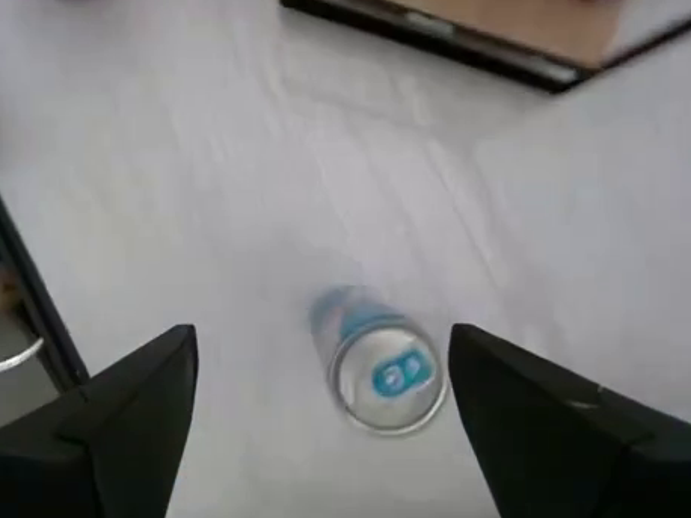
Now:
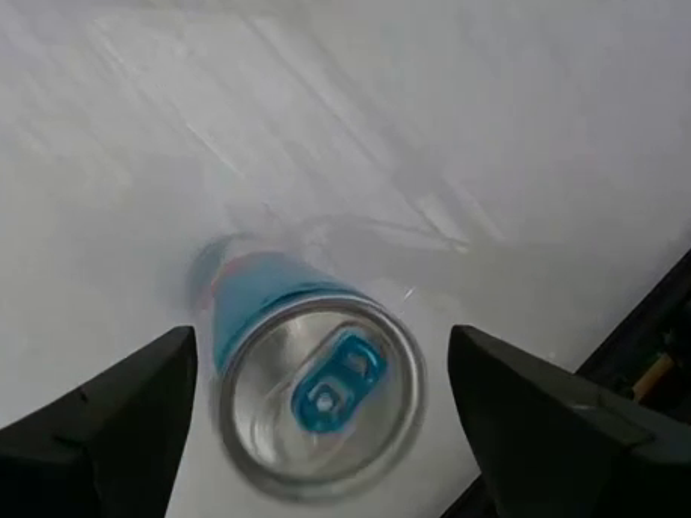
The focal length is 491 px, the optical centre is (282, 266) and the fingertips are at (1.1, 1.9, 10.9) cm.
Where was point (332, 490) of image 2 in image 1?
[378, 432]
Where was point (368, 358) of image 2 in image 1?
[421, 364]
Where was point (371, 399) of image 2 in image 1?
[418, 387]
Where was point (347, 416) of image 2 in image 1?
[401, 391]
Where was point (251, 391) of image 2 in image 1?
[351, 363]
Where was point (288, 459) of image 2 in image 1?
[362, 407]
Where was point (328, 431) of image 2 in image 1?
[387, 396]
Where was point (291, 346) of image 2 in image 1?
[381, 345]
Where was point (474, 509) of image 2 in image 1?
out of view
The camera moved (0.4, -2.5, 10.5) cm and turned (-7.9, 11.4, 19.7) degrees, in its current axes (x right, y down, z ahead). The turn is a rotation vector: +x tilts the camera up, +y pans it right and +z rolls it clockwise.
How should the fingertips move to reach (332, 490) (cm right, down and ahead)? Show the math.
Same point in image 1: (378, 432)
Lens distortion: small
Without the rotation = (378, 432) rotated by (7.9, -11.4, -19.7) degrees = (315, 334)
Shift in y = 334 - 490 = -156 px
Pixels from centre = 334 - 266 = 68 px
Depth = (focal length * move down - pixels from centre * move ahead) / shift = (491 * (-2.5) - 68 * 10.5) / (-156) = (-1227.5 - 714) / (-156) = -1941.5 / (-156) = 12.4 cm
Right of the camera = (x - centre x) * depth / focal length = (332 - 282) * 12.4 / 491 = 1.3 cm
Down from the camera = (y - centre y) * depth / focal length = (490 - 266) * 12.4 / 491 = 5.7 cm
From the fingertips = (right, down, depth) - fingertips = (1.3, 5.7, 12.4) - (1.1, 1.9, 10.9) = (0.2, 3.8, 1.5) cm
Between the fingers? no
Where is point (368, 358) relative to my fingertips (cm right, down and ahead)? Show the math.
Same point in image 1: (421, 364)
Lens distortion: small
Without the rotation = (421, 364) rotated by (7.9, -11.4, -19.7) degrees = (333, 260)
Shift in y = 260 - 358 = -98 px
Pixels from centre = 260 - 266 = -6 px
Depth = (focal length * move down - pixels from centre * move ahead) / shift = (491 * (-2.5) - (-6) * 10.5) / (-98) = (-1227.5 - (-63)) / (-98) = -1164.5 / (-98) = 11.9 cm
Right of the camera = (x - centre x) * depth / focal length = (368 - 282) * 11.9 / 491 = 2.1 cm
Down from the camera = (y - centre y) * depth / focal length = (358 - 266) * 11.9 / 491 = 2.2 cm
From the fingertips = (right, down, depth) - fingertips = (2.1, 2.2, 11.9) - (1.1, 1.9, 10.9) = (1.0, 0.3, 1.0) cm
Between the fingers? maybe
